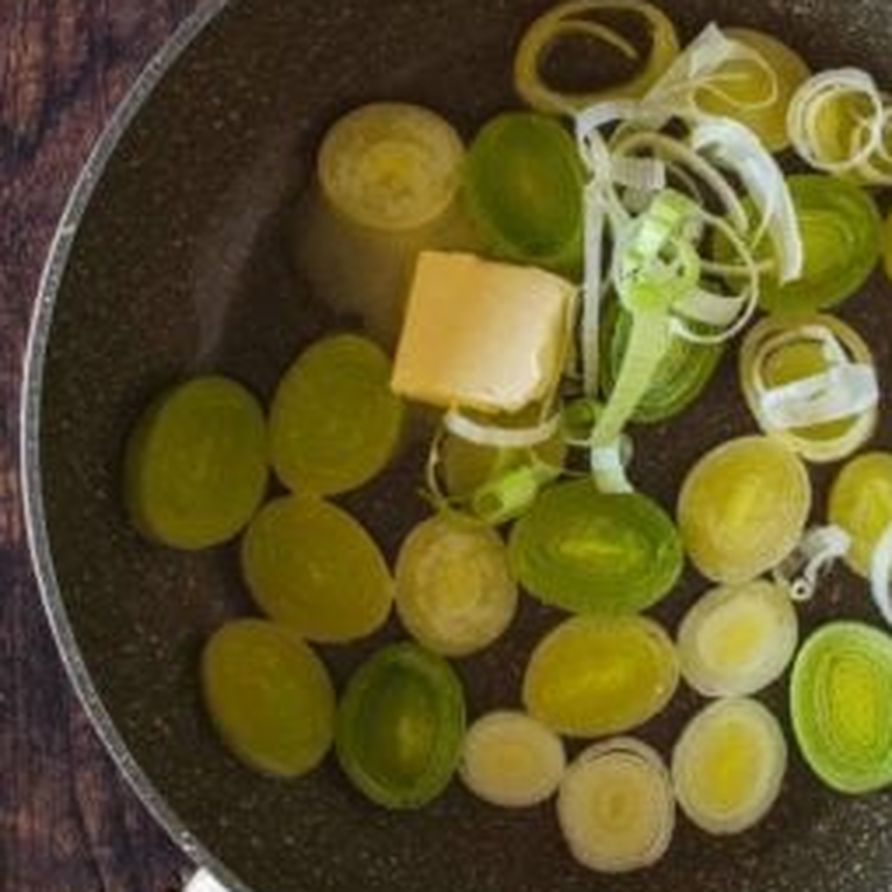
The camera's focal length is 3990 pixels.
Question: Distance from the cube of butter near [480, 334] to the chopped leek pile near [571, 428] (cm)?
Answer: 3.3 cm.

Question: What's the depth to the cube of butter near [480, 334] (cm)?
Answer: 90.1 cm.

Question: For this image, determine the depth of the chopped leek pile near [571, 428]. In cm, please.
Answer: 91.6 cm.

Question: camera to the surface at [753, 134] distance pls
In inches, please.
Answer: 36.3 in.

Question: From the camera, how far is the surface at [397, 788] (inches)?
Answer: 36.1 in.

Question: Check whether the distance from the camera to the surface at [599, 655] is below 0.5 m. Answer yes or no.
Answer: No.

